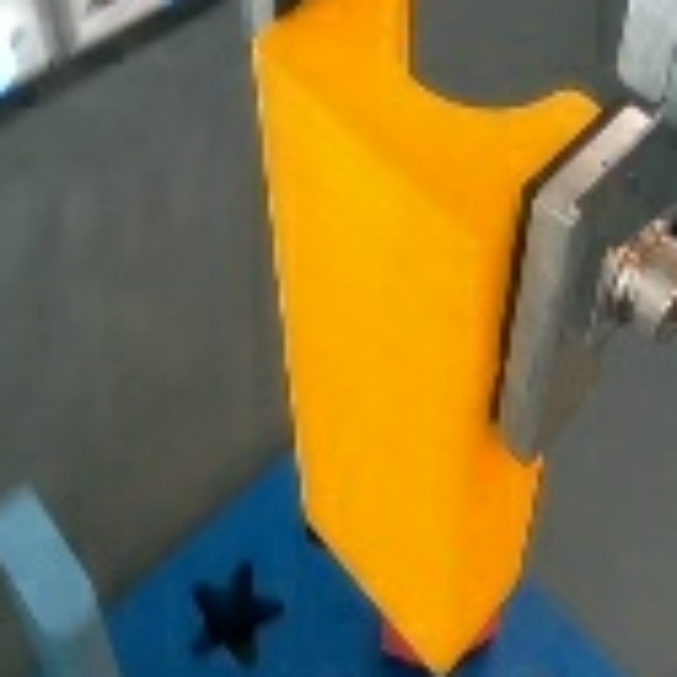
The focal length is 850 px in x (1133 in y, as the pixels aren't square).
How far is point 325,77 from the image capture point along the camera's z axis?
0.134 m

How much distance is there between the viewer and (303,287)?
0.506ft

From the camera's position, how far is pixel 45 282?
42.6cm

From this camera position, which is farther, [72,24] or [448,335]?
[72,24]

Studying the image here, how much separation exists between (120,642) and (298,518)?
0.320 feet

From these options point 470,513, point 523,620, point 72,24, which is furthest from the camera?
point 72,24

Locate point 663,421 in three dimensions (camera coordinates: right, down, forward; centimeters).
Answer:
(20.7, 4.0, 52.6)

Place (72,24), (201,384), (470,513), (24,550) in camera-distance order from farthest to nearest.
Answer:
(72,24), (201,384), (24,550), (470,513)

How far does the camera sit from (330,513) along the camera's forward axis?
18.5cm

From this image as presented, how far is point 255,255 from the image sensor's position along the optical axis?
482 millimetres

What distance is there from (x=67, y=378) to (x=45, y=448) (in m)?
0.028

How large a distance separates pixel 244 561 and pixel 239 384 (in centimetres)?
8.7

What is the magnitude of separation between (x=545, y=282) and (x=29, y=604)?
0.753ft

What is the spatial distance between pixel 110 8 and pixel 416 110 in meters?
0.536

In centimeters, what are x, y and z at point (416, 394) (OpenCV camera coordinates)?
(1.3, 0.7, 13.8)

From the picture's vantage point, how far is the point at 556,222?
105 millimetres

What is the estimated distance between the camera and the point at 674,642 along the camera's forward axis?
0.438 m

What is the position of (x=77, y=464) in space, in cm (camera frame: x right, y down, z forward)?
(-13.1, 4.8, 42.6)

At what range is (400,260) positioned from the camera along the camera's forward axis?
5.00 inches

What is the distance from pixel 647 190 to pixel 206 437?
372 mm

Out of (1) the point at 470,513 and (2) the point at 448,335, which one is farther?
(1) the point at 470,513

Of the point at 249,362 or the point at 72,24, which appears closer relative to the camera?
the point at 249,362

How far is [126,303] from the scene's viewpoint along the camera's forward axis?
1.458 feet
